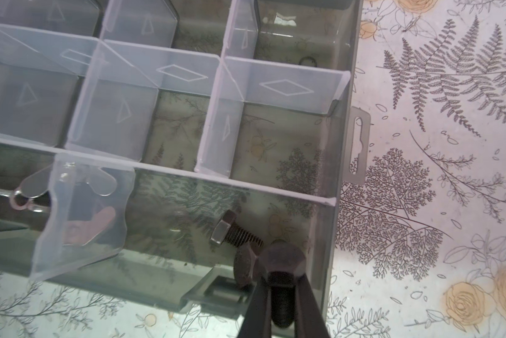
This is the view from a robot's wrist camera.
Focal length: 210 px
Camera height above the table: 6 inches
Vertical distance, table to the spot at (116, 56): 2 inches
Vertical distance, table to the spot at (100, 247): 1 inch
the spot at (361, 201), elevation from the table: 0 inches
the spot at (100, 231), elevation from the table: 1 inch
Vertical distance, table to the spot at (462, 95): 0 inches
